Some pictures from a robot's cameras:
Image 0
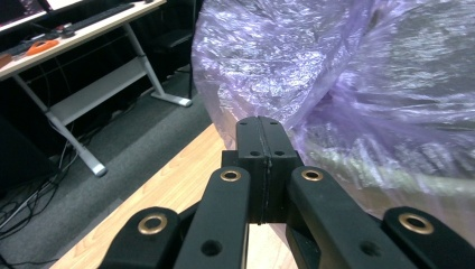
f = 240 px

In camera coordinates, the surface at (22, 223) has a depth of 1.35 m.
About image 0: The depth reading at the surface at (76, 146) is 1.64 m.
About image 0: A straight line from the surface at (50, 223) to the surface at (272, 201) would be 1.66 m long.
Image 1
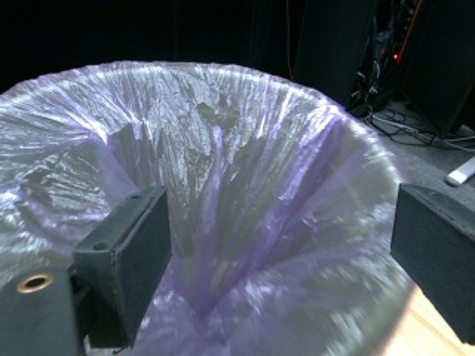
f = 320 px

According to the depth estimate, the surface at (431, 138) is 1.74 m from the camera.
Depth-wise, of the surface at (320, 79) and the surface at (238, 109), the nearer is the surface at (238, 109).
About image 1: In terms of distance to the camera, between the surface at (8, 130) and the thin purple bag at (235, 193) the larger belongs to the thin purple bag at (235, 193).
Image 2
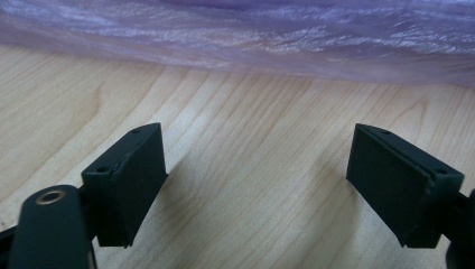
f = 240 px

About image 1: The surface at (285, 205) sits 0.20 m from the camera.
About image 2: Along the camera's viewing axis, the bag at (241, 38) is 0.14 m out.
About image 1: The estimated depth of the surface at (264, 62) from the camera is 1.45 m.
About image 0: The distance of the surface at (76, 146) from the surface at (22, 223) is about 0.52 m.
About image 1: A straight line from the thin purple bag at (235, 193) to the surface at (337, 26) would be 1.42 m long.
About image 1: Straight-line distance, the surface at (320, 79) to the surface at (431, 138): 0.76 m.
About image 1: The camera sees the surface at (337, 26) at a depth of 1.38 m.
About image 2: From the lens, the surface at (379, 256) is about 0.09 m away.
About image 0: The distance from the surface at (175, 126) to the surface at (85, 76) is 0.75 m.
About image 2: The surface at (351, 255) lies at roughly 0.09 m from the camera.
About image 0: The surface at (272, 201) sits 0.09 m from the camera.
